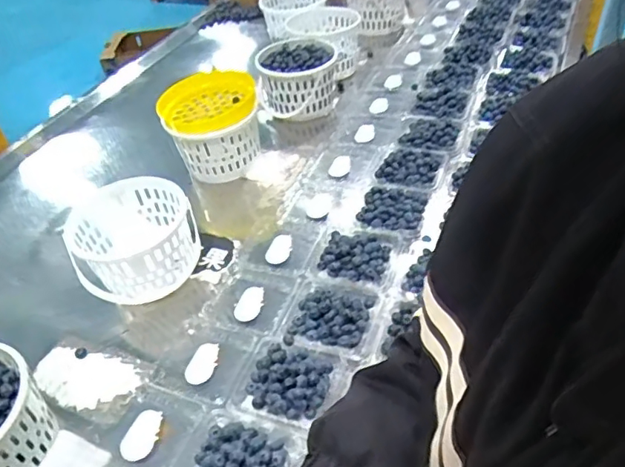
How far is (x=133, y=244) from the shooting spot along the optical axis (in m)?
0.887

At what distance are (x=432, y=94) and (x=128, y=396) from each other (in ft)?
2.784

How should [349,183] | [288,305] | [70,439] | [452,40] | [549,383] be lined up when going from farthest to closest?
[452,40], [349,183], [288,305], [70,439], [549,383]

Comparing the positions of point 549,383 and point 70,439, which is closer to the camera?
point 549,383

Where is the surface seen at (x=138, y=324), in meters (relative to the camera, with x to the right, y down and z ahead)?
(-0.261, 0.136, 0.784)

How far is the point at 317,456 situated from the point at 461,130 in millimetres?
792

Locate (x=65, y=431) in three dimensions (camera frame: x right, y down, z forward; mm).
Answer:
(-301, 242, 638)

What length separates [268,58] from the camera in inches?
44.95

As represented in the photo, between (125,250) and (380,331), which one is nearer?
(380,331)

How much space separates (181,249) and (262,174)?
0.268 m

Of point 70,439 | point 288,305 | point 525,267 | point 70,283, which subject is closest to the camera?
point 525,267

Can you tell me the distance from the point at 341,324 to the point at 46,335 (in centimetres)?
44.5

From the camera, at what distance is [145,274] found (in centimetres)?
77.2

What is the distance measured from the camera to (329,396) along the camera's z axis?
2.059 ft

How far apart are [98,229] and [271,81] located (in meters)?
0.489

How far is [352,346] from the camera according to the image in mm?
675

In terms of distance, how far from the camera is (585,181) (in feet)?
0.701

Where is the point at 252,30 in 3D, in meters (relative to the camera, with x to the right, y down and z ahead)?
(-0.179, -0.607, 1.571)

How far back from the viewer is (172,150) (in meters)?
1.219

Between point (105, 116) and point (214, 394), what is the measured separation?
1.037 meters

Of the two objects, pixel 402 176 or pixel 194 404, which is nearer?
pixel 194 404

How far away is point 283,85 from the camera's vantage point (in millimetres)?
1094

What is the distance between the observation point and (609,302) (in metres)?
0.177
